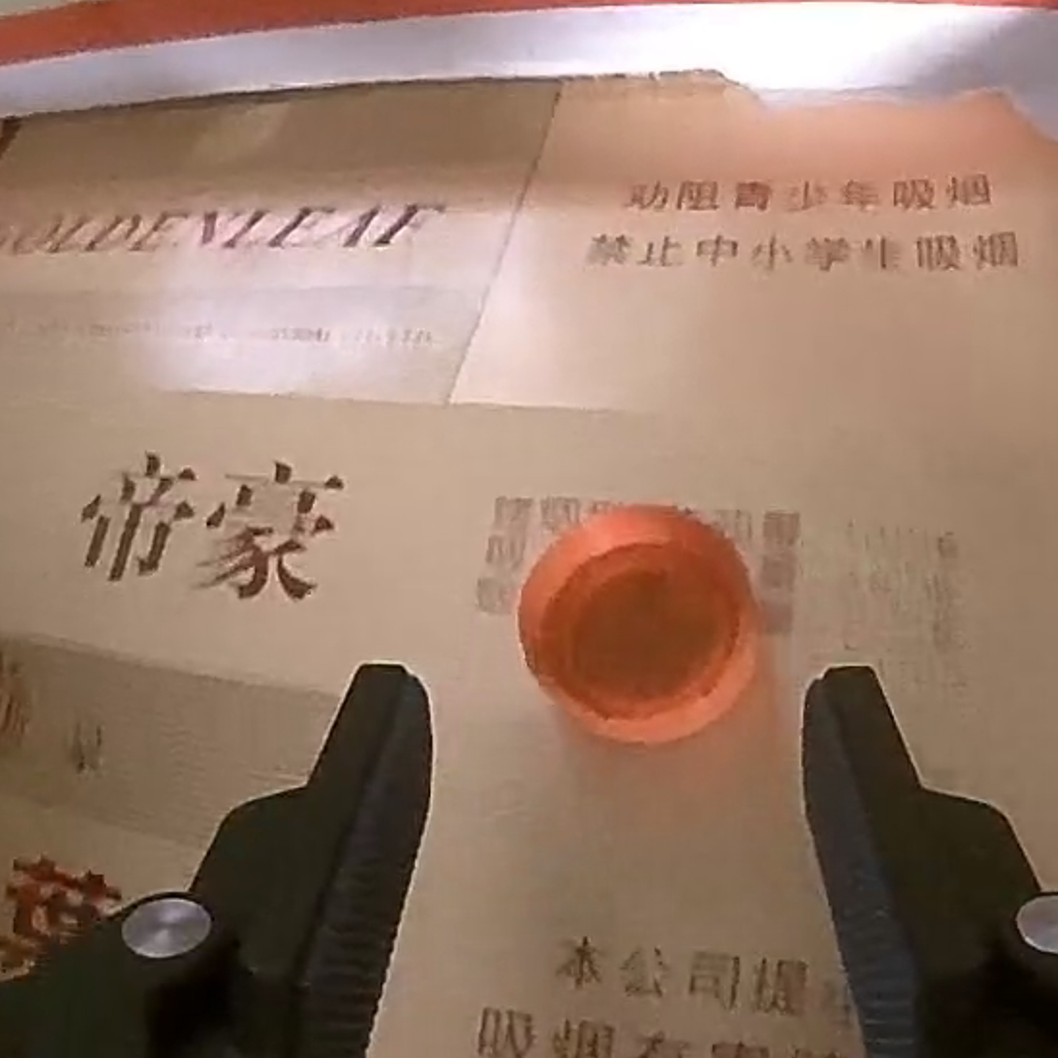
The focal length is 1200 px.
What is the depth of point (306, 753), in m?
0.16
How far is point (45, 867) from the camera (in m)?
0.15
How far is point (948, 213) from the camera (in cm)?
19.7
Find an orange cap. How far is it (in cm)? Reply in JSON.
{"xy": [641, 597], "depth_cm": 15.4}
